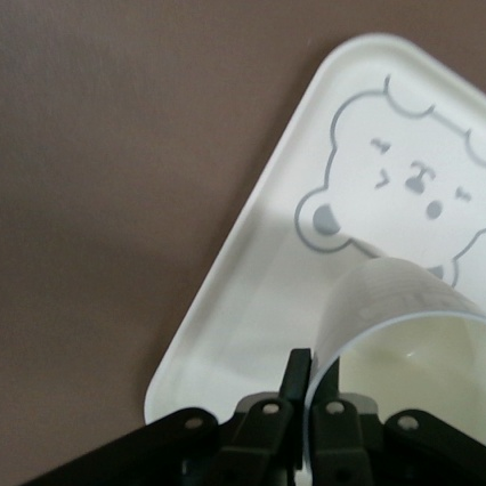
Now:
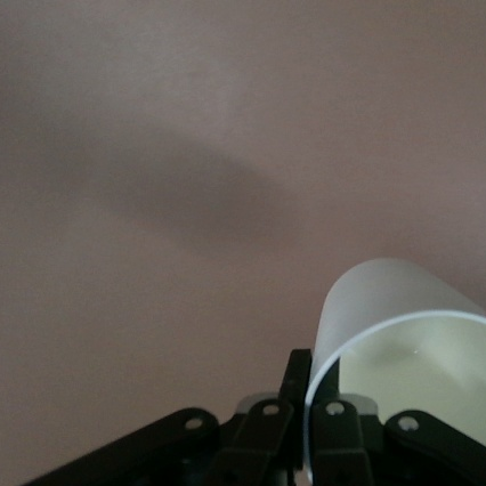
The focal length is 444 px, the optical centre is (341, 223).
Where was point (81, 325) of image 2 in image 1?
out of view
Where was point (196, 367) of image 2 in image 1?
out of view
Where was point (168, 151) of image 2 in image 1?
out of view
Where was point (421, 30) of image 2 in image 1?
out of view
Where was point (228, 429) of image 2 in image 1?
on the gripper
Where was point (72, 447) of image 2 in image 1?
out of view
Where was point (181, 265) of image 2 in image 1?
out of view
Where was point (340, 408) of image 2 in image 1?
on the gripper
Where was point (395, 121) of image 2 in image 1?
out of view
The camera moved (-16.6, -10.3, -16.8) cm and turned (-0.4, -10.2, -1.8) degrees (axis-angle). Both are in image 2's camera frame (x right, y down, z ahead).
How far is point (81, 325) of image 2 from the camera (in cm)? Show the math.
In image 1: out of view, so can't triangulate
Estimated depth ≈ 36.5 cm
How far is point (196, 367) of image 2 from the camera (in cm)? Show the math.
In image 1: out of view, so can't triangulate
Estimated depth ≈ 37.5 cm
